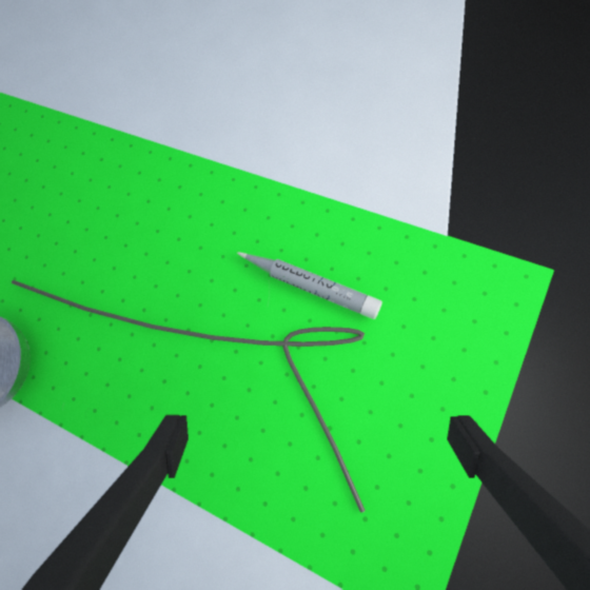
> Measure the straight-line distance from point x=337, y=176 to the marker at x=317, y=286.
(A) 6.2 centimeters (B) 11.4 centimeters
B
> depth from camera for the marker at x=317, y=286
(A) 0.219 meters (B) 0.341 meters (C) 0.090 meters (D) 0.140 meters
B
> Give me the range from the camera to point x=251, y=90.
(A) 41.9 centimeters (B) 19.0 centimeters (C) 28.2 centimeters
A
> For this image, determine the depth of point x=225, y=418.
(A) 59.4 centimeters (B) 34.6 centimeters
B
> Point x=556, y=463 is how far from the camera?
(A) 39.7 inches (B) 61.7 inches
A
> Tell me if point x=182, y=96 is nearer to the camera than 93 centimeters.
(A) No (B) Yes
B
